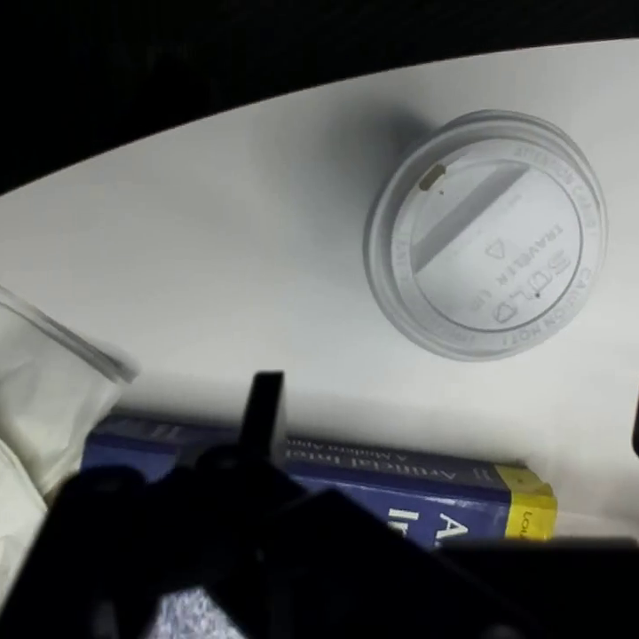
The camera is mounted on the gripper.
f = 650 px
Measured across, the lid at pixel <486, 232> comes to 0.085 metres.
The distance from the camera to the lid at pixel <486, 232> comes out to 0.223 metres.
